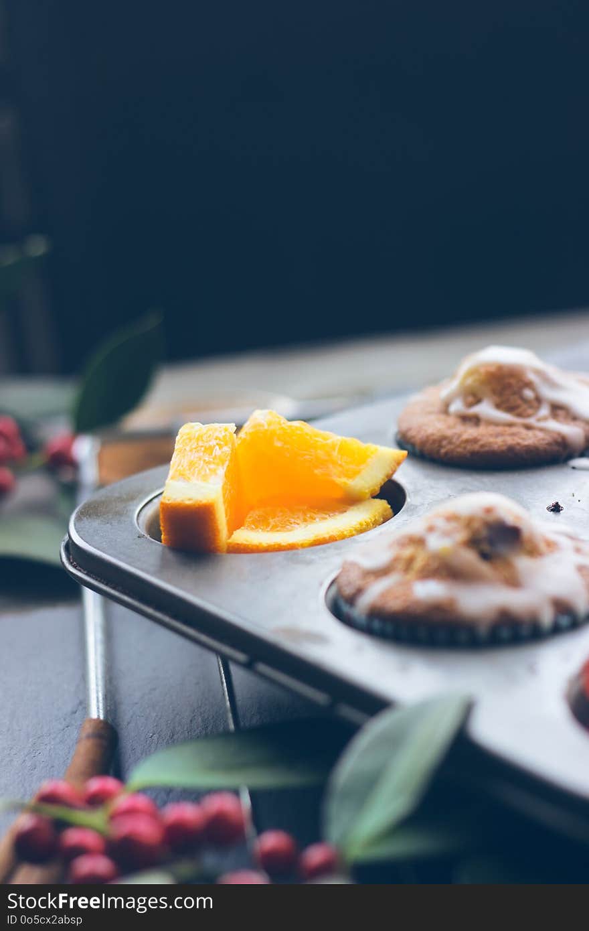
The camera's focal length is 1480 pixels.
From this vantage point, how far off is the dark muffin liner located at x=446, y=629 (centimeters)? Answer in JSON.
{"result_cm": 36.3}
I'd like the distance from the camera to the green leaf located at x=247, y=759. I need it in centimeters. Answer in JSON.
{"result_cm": 36.3}
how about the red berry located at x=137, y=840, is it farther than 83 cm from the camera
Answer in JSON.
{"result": false}
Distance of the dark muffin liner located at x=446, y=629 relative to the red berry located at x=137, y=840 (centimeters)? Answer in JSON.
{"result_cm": 9.0}
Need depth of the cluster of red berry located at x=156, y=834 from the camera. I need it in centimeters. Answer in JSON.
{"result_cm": 33.8}
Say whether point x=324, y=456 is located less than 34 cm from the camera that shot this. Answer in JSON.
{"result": false}
